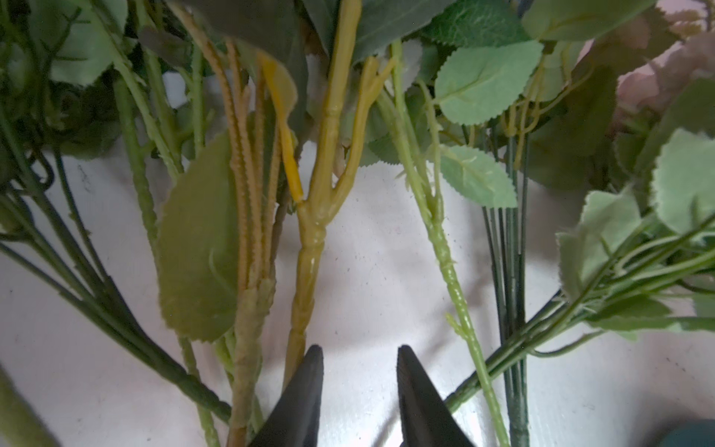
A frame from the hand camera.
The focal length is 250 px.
What is the depth value of the spot at x=277, y=306? Answer in cm. Answer: About 13.8cm
Tell me how much more distant the spot at x=478, y=219 is than the spot at x=437, y=413. Answer in cm. Answer: About 9.6cm
How far into the scene is the spot at x=520, y=312, counting from the camera? Answer in cm. Answer: About 12.6cm
Please tell me the depth of the spot at x=91, y=121 as seen from the camera. Answer in cm. Answer: About 12.7cm
quick q: the spot at x=416, y=192 under 5.3cm from the cam? True or false? Answer: False
Tell me the distance between the camera and the spot at x=634, y=410. Answer in cm. Answer: About 15.0cm
Please give distance of the spot at x=520, y=312 from the spot at x=634, y=410. Answer in cm. Answer: About 10.7cm
